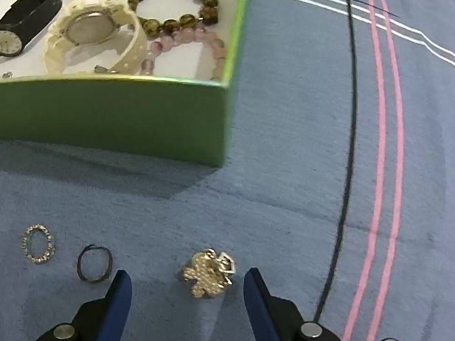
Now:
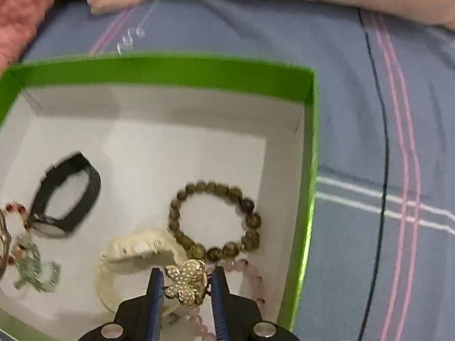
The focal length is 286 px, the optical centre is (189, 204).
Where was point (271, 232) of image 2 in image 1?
[230, 13]
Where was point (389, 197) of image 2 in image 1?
[354, 6]
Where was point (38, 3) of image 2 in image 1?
out of view
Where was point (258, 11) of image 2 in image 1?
out of view
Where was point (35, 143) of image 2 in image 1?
[5, 4]
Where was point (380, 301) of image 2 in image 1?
[366, 84]
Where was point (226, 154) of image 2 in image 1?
out of view
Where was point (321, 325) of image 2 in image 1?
[301, 95]
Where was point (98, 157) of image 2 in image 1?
out of view
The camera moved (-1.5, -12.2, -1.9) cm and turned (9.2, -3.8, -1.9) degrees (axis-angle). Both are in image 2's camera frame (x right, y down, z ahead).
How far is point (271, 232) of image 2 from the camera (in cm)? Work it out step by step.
Same point in image 1: (230, 13)
Lens distortion: too large to triangulate
Depth ≈ 19.7 cm
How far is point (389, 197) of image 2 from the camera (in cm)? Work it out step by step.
Same point in image 1: (354, 6)
Lens distortion: too large to triangulate
Depth ≈ 19.1 cm
